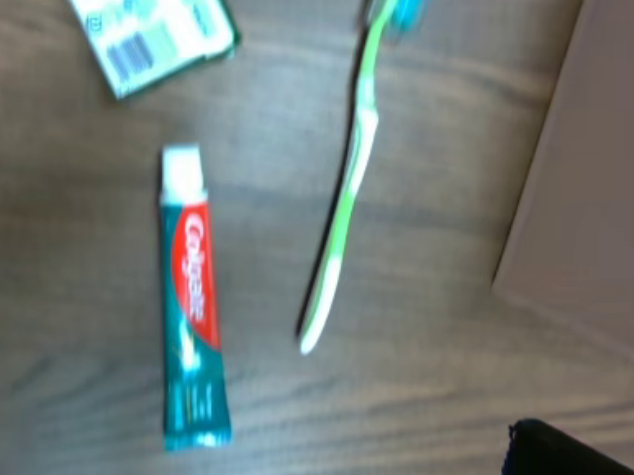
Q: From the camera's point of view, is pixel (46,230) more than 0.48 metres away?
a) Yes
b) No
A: b) No
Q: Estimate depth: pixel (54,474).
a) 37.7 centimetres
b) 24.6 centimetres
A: b) 24.6 centimetres
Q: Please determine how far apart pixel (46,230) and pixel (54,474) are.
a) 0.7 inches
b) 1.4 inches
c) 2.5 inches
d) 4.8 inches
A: d) 4.8 inches
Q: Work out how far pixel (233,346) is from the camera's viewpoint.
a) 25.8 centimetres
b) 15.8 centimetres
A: a) 25.8 centimetres
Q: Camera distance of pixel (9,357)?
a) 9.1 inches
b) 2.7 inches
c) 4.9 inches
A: a) 9.1 inches
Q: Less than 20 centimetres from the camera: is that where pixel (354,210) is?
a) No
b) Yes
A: a) No
